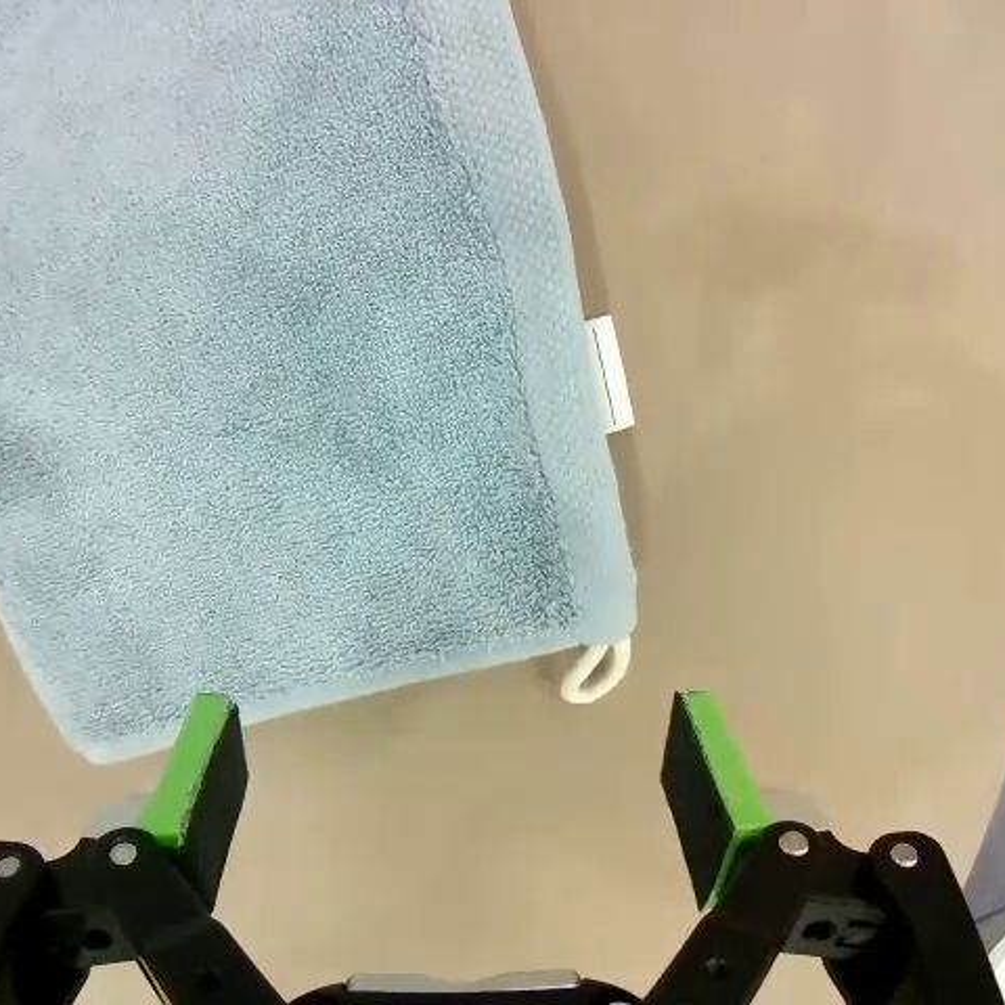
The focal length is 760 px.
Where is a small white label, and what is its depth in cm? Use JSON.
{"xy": [618, 417], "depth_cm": 19.8}
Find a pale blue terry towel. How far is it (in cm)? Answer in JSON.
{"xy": [218, 266], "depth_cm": 18.0}
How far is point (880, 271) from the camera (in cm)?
18.2
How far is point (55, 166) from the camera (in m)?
0.17
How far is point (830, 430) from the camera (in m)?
0.20
